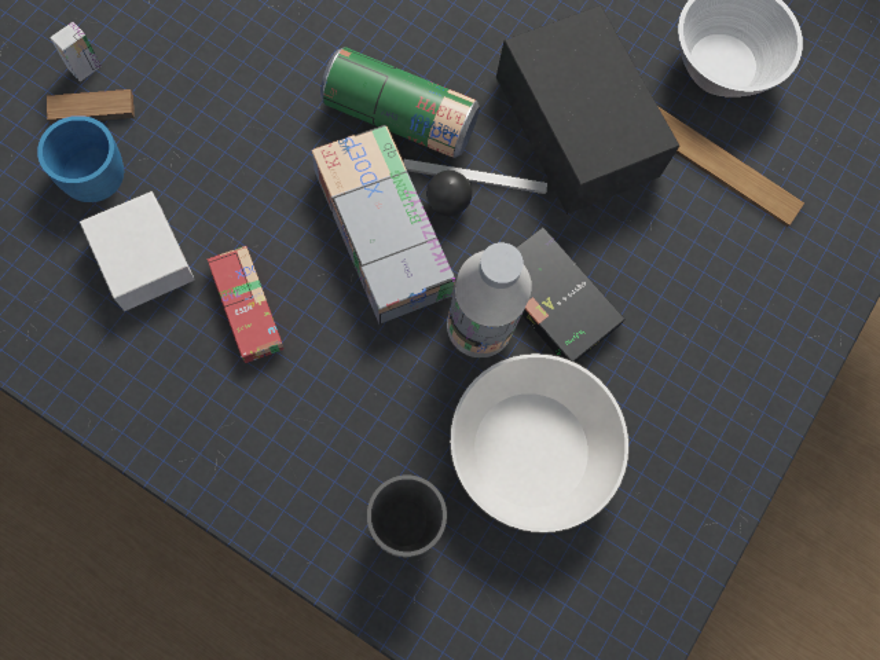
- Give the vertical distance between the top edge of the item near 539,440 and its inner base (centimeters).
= 4
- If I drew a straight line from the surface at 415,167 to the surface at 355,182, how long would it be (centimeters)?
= 7
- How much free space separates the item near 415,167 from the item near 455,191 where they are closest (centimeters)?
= 1
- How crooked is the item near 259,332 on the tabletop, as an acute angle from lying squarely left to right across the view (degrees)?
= 68
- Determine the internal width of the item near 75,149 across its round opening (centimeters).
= 5
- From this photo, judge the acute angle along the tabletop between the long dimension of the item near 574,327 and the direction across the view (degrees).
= 51
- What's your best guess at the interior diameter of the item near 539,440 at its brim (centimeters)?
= 13
